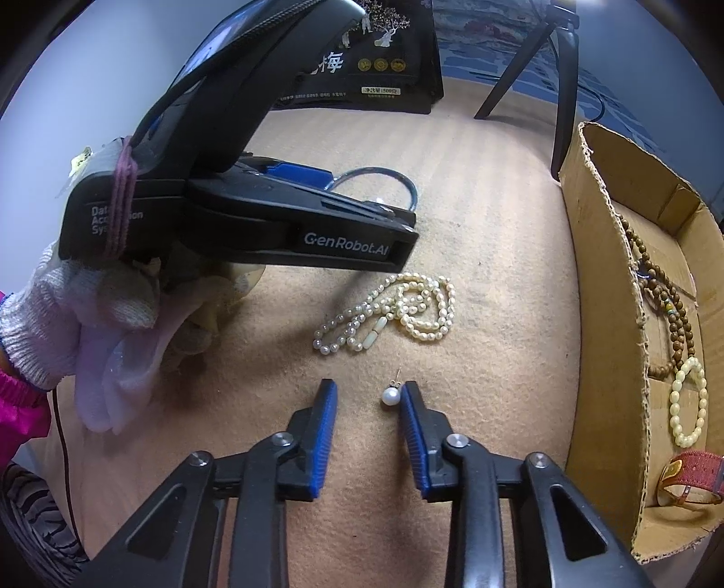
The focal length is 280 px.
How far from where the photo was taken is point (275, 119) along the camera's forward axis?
279mm

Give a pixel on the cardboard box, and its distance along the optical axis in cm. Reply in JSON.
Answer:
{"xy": [601, 316], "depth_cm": 9.5}

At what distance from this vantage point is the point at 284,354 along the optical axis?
14.0 cm

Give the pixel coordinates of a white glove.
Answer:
(91, 316)

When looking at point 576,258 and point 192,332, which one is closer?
point 192,332

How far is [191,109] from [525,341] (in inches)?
6.44

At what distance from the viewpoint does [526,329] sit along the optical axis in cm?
12.8

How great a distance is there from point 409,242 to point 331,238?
3.4cm

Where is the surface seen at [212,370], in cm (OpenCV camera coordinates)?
(-8.7, 3.2, 14.0)

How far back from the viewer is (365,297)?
0.487 feet

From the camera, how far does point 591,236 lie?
109 mm

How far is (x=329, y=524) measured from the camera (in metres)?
0.10

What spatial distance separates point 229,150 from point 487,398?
0.14m

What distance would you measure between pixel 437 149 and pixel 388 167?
53 millimetres

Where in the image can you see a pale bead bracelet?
(688,406)

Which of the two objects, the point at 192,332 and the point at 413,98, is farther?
the point at 413,98

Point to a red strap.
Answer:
(693,474)

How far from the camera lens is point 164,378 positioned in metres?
0.14

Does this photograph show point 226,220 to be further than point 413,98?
No

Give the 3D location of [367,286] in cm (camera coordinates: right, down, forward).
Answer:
(0.1, -1.5, 15.1)

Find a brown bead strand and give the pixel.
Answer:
(674, 307)

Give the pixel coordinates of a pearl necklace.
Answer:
[407, 312]

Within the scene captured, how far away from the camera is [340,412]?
0.12 metres
